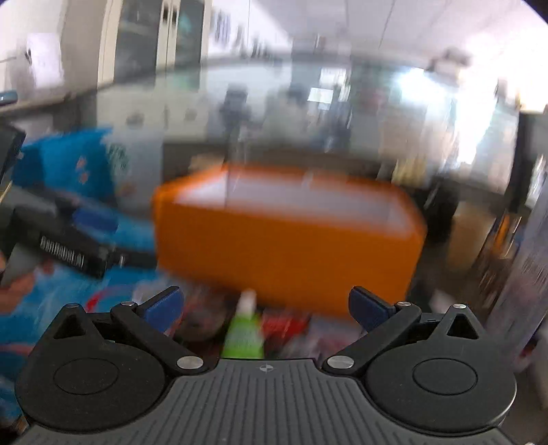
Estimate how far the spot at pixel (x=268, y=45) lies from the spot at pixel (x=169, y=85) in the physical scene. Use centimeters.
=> 277.0 cm
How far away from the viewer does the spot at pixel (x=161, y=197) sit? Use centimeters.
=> 26.8 cm
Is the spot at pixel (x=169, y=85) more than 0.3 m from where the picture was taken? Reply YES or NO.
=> YES
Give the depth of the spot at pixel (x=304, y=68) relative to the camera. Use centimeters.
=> 48.0 cm
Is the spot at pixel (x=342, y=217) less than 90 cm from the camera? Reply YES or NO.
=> YES
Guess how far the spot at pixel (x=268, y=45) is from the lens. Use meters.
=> 2.613 m
